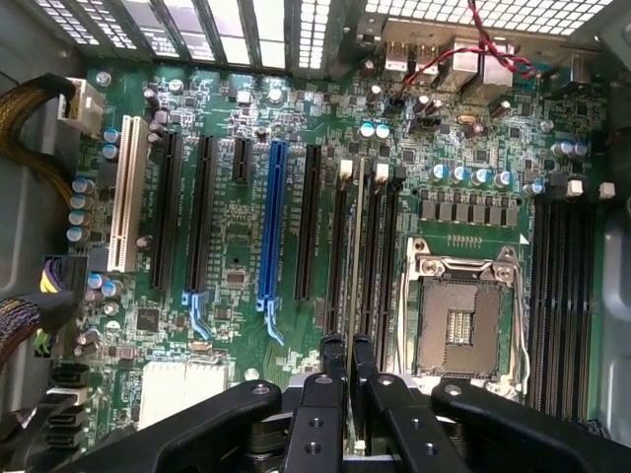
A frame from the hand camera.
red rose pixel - Not found.
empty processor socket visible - Yes.
